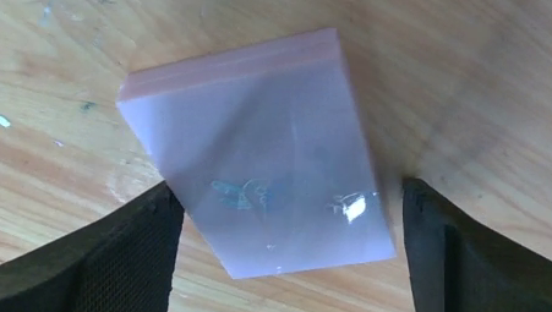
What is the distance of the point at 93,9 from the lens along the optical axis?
0.12 meters

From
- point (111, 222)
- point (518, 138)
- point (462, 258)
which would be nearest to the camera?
point (462, 258)

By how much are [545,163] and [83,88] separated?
0.396 ft

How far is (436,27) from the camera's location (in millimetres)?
110

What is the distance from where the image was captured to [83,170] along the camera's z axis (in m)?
0.15

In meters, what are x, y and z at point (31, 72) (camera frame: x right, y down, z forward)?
(-0.058, -0.020, 0.129)

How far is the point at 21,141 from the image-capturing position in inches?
5.77

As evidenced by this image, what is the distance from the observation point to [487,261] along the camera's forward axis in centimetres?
8.5

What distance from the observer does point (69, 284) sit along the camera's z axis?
83 mm

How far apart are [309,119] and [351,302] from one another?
10.0 centimetres

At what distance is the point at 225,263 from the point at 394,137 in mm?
63

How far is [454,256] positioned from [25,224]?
136 mm

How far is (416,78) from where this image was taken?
0.12m

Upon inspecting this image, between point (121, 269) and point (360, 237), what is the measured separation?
0.219 feet

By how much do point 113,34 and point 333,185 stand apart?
2.47 inches

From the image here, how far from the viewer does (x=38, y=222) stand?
17.2 centimetres

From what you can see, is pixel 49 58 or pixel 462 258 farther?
pixel 49 58

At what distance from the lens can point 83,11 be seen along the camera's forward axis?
116mm

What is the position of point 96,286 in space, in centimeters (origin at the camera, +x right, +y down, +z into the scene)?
(-3.0, 2.2, 9.2)

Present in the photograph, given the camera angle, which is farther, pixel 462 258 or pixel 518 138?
pixel 518 138

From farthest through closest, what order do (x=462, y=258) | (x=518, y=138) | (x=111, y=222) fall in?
1. (x=518, y=138)
2. (x=111, y=222)
3. (x=462, y=258)

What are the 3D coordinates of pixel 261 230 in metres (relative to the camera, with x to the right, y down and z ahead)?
(-0.004, 0.020, 0.146)

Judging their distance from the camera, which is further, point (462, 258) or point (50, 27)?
point (50, 27)
